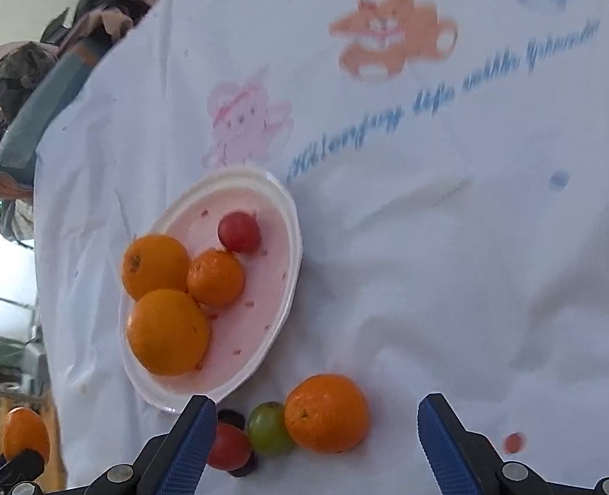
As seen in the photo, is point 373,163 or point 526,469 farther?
point 373,163

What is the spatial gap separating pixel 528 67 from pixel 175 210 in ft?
1.033

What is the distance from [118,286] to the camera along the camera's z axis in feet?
1.135

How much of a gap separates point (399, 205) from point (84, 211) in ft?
1.452

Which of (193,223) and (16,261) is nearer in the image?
(193,223)

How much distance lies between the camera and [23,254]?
2138 mm

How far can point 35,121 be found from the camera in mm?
499

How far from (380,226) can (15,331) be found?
8.607 ft

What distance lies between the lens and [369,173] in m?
0.234

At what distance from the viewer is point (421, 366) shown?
0.169 metres

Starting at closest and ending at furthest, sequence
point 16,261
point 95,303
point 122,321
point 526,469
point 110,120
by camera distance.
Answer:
1. point 526,469
2. point 122,321
3. point 95,303
4. point 110,120
5. point 16,261

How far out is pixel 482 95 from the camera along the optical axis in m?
0.206

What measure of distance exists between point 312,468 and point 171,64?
0.552m

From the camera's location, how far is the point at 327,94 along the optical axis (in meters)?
0.288

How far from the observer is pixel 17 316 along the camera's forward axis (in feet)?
6.229

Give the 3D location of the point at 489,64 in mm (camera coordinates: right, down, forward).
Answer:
(126, -135, 210)

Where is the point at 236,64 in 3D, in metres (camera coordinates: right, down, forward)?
(-0.083, -0.227, 0.402)

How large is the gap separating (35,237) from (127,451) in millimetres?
381

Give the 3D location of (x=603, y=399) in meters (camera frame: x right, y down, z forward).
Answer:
(0.134, 0.061, 0.111)

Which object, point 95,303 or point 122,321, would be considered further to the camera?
point 95,303

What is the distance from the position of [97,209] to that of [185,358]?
32.2cm

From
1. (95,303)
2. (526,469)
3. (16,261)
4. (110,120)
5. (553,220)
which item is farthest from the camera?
(16,261)

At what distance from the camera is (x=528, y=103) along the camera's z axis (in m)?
0.184
